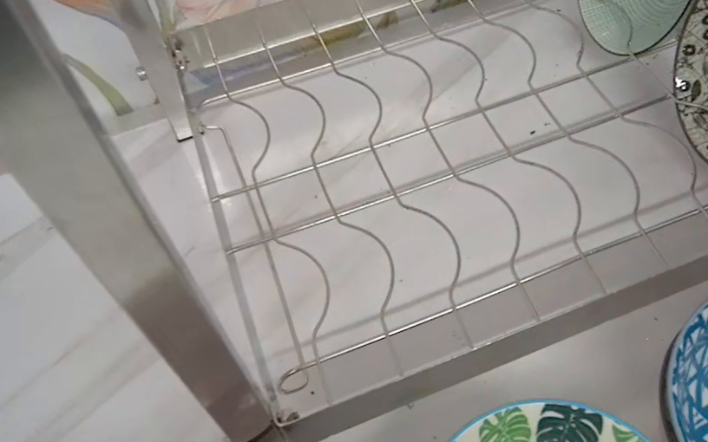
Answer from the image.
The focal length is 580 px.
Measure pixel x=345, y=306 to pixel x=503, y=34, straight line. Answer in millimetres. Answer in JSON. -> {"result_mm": 261}
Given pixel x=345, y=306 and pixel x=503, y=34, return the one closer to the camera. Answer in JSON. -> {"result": "pixel x=345, y=306"}
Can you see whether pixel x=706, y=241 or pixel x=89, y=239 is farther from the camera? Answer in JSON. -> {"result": "pixel x=706, y=241"}
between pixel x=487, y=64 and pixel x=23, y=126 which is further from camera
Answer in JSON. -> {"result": "pixel x=487, y=64"}
